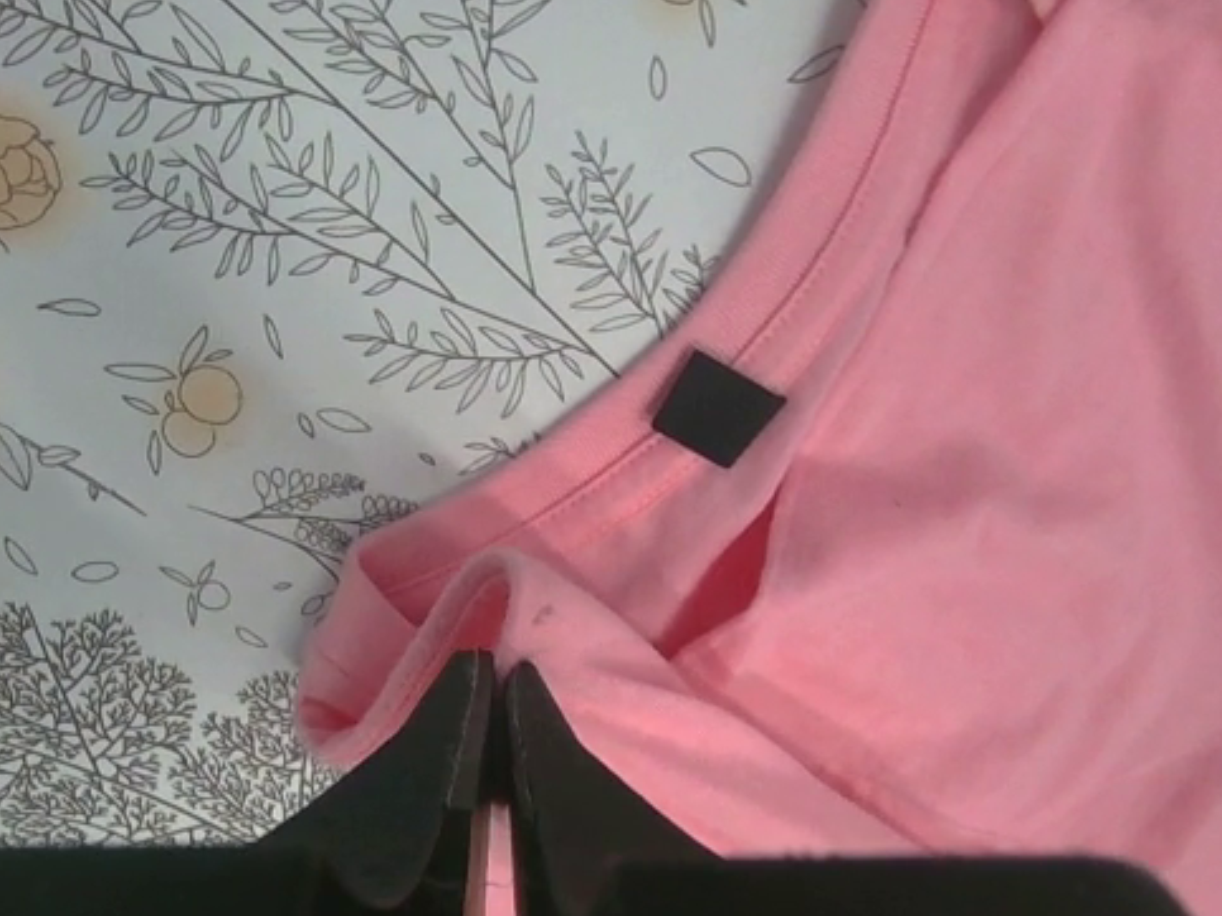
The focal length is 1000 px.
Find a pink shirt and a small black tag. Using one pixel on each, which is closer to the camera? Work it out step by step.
Pink shirt: pixel (1003, 600), depth: about 21.2 cm
Small black tag: pixel (714, 411), depth: about 17.6 cm
Comparison: 17.6 < 21.2
Answer: small black tag
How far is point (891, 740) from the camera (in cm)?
22.5
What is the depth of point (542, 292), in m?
0.17
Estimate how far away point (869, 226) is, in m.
0.17
